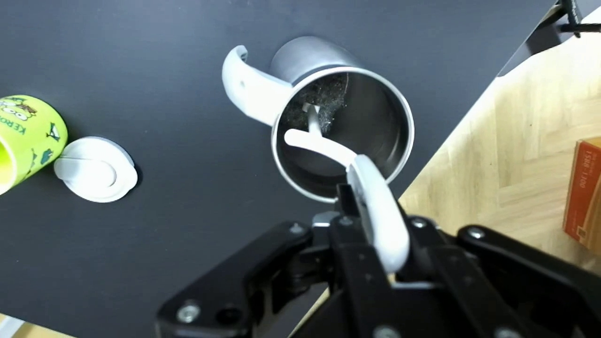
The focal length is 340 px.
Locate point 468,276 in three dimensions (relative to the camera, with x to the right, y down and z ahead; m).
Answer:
(0.044, 0.028, 0.091)

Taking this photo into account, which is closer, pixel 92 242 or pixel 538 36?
pixel 92 242

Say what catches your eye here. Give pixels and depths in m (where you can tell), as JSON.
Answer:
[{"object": "white lid", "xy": [98, 169], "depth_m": 0.423}, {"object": "brush", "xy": [384, 220], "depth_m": 0.126}, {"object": "flask", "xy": [309, 57]}]

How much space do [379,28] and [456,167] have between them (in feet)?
3.464

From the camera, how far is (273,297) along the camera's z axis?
111mm

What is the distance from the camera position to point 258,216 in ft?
1.589

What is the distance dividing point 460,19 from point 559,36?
98.1cm

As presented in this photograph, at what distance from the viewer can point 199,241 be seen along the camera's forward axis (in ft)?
1.619

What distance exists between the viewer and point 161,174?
1.471 ft

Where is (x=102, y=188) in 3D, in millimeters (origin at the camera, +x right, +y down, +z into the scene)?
(-252, 22, 434)

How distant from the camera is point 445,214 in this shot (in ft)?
4.581

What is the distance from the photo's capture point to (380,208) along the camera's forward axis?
132 mm

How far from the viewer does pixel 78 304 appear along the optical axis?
0.522m

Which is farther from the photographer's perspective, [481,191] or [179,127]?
[481,191]

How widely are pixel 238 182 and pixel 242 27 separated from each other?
0.192m

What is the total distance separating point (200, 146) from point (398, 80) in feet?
0.852

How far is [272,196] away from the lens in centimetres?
47.3
